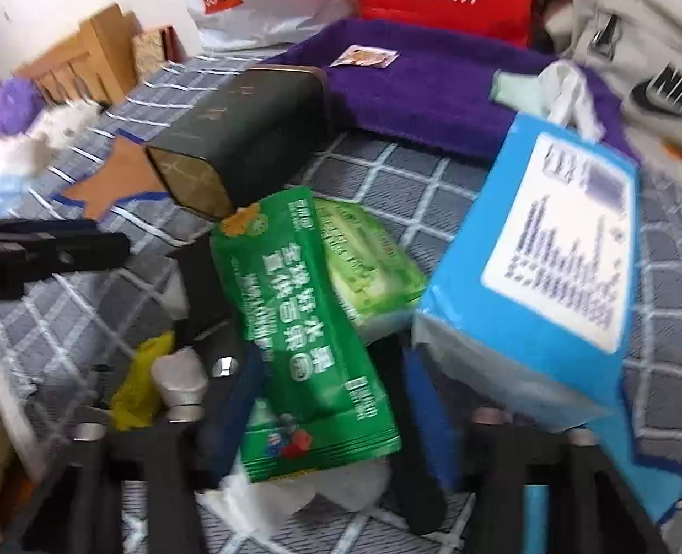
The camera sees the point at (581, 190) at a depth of 5.2in.
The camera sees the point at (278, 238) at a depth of 5.7in.
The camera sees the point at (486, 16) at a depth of 11.0in.
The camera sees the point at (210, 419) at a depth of 2.9in.
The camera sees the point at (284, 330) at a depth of 5.0in.
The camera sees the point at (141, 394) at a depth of 5.5in.
